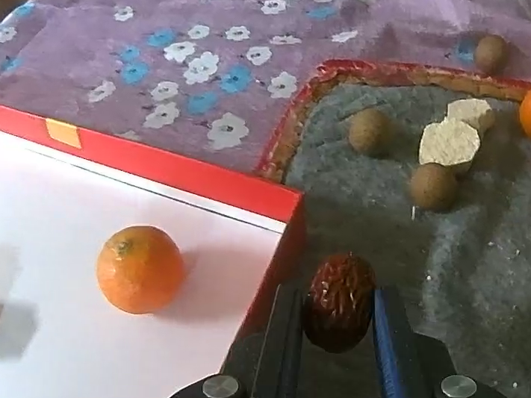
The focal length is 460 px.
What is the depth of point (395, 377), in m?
0.086
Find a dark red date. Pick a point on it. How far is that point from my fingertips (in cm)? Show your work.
Where the fingertips would meet: pixel (334, 311), depth ≈ 13.1 cm
Dark red date: pixel (338, 305), depth ≈ 12.1 cm
Forward = object depth - fingertip depth = 12.1 - 13.1 = -1.0 cm
Right of the fingertips ≈ 0.1 cm
Down from the fingertips ≈ -0.4 cm
Total distance = sqrt(forward^2 + right^2 + down^2) = sqrt((-1.0)^2 + 0.1^2 + (-0.4)^2) = 1.1 cm
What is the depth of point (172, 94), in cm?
26.7
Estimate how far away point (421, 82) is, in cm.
26.3
